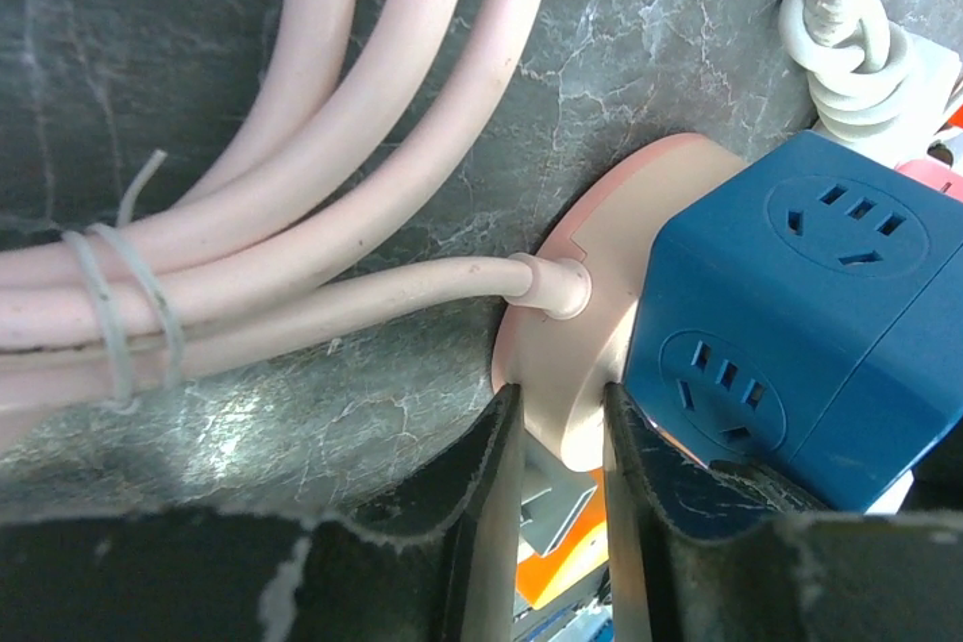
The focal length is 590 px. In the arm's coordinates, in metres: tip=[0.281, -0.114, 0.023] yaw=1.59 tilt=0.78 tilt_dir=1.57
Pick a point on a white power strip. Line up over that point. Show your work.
White power strip: at (898, 145)
Going straight down, the gripper lands at: (560, 392)
Offset right in the image ≈ 0.171 m
Offset up in the image ≈ -0.005 m (measured in the arm's xy plane; from this camera angle, the point appears above the landing spot)
Image right, in the arm's axes = (cos(yaw), sin(yaw)) = (cos(1.59), sin(1.59)) = (-0.019, 1.000)
Image up, in the arm's axes = (-sin(yaw), cos(yaw)) = (-1.000, -0.019)
Move = offset right * image right + offset up * image up = 0.171 * (-0.019, 1.000) + (-0.005) * (-1.000, -0.019) = (0.002, 0.171) m
Goal = tip + move = (0.281, -0.114) + (0.002, 0.171) = (0.283, 0.057) m
Length of the move = sqrt(0.002^2 + 0.171^2) = 0.171 m
Lined up before moving (within 0.02 m)? 0.171 >= 0.02, so no
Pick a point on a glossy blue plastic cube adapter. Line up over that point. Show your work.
Glossy blue plastic cube adapter: at (843, 291)
Going straight down, the gripper lands at: (560, 392)
Offset right in the image ≈ 0.027 m
Offset up in the image ≈ 0.051 m
Image right, in the arm's axes = (cos(yaw), sin(yaw)) = (cos(1.59), sin(1.59)) = (-0.019, 1.000)
Image up, in the arm's axes = (-sin(yaw), cos(yaw)) = (-1.000, -0.019)
Move = offset right * image right + offset up * image up = 0.027 * (-0.019, 1.000) + 0.051 * (-1.000, -0.019) = (-0.052, 0.026) m
Goal = tip + move = (0.281, -0.114) + (-0.052, 0.026) = (0.229, -0.088) m
Length of the move = sqrt((-0.052)^2 + 0.026^2) = 0.058 m
Lined up before moving (within 0.02 m)? 0.058 >= 0.02, so no
